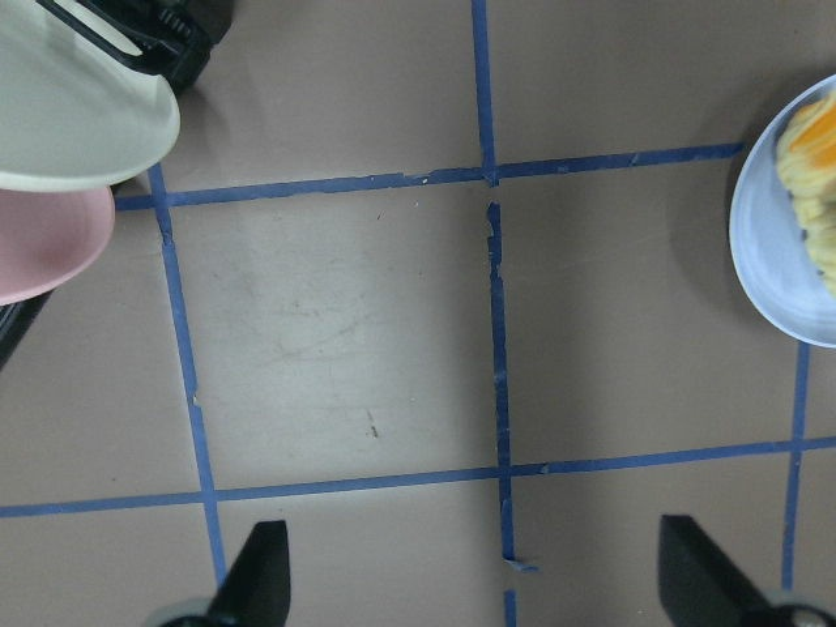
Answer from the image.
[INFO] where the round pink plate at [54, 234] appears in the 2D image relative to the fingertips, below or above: above
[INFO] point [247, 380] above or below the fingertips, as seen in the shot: above
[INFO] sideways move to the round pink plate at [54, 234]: 23.8 centimetres to the left
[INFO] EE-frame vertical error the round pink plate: 8.5 centimetres up
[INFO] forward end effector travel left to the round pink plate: 21.9 centimetres
